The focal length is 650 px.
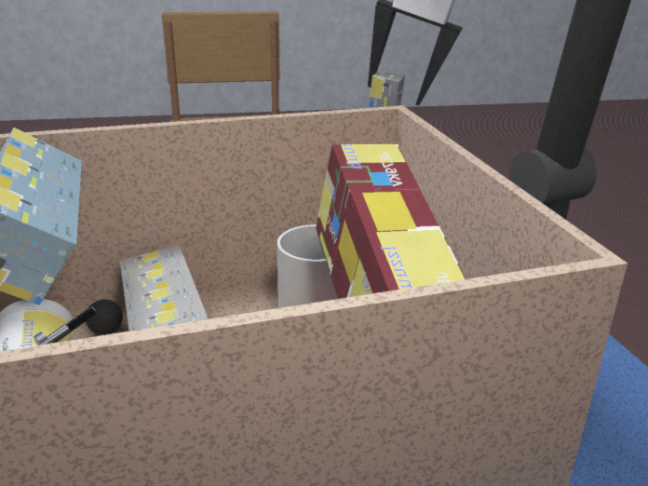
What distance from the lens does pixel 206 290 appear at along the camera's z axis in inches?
32.18

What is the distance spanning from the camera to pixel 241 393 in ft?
1.34

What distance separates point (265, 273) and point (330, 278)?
172 millimetres

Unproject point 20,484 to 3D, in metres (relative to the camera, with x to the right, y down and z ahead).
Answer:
(-0.180, 0.143, 0.390)

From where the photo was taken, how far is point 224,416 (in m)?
0.41

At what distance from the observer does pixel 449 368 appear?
45.1 cm

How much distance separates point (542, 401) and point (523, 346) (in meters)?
0.06

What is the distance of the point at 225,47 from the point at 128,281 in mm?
1889

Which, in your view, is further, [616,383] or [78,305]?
[78,305]

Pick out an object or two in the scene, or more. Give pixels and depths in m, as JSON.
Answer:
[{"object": "ball", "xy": [105, 317], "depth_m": 0.714}, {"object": "bolt", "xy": [65, 329], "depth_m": 0.484}, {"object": "box", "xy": [22, 220], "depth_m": 0.496}]

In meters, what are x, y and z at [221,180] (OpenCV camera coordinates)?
(-0.119, -0.073, 0.756)

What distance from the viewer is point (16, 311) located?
521mm

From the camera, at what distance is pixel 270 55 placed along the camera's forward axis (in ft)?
8.06

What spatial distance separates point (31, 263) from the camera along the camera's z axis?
511 mm

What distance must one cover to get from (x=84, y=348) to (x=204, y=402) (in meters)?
0.08

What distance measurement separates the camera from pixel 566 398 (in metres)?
0.50

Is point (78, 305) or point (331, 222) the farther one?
point (78, 305)

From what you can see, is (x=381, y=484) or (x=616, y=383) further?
(x=616, y=383)
